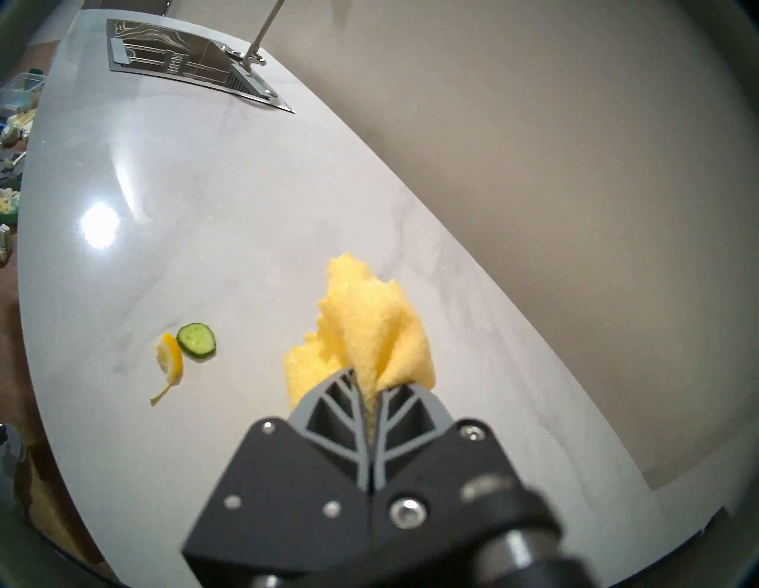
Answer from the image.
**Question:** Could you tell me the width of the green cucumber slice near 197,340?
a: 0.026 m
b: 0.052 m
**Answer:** a: 0.026 m

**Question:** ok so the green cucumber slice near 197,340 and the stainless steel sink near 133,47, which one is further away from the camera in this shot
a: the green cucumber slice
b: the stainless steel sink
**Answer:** b: the stainless steel sink

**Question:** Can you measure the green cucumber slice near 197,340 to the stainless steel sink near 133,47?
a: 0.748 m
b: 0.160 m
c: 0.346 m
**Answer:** a: 0.748 m

